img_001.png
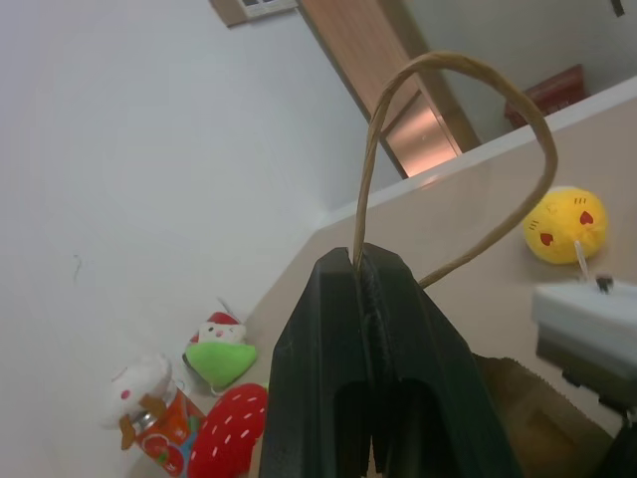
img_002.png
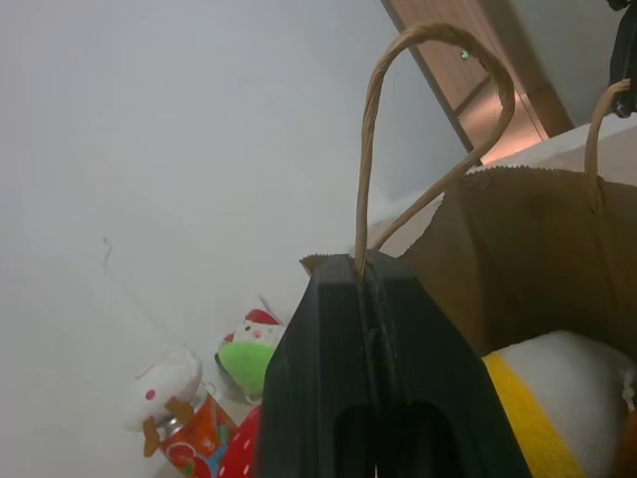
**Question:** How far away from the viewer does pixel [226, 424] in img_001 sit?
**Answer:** 35.6 cm

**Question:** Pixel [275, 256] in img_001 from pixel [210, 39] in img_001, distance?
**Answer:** 50.0 cm

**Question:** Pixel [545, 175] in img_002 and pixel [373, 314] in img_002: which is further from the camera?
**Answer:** pixel [545, 175] in img_002

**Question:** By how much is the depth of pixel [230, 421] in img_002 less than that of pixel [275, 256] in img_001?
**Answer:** 40.3 cm

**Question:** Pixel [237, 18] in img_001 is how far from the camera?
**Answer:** 91.5 cm

